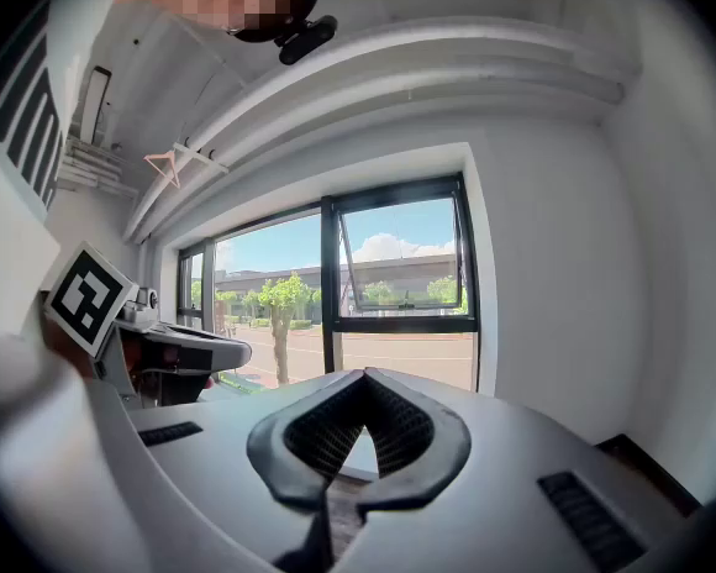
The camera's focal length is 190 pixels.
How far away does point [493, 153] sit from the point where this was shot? 63.5 centimeters
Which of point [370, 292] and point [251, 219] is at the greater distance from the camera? Point [251, 219]
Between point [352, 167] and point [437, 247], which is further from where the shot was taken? Point [437, 247]
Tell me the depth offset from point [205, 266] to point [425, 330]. -87.9 centimeters
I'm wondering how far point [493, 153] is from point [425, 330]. 99.0 centimeters
